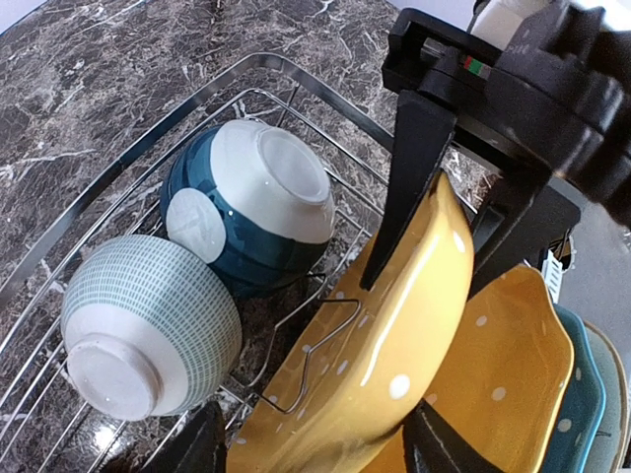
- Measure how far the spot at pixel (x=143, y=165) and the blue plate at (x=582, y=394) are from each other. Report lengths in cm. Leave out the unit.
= 35.4
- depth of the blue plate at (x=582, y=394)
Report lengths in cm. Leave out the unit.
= 11.6
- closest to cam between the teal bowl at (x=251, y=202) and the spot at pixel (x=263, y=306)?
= teal bowl at (x=251, y=202)
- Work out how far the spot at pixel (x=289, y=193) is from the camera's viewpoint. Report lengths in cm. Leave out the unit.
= 17.1
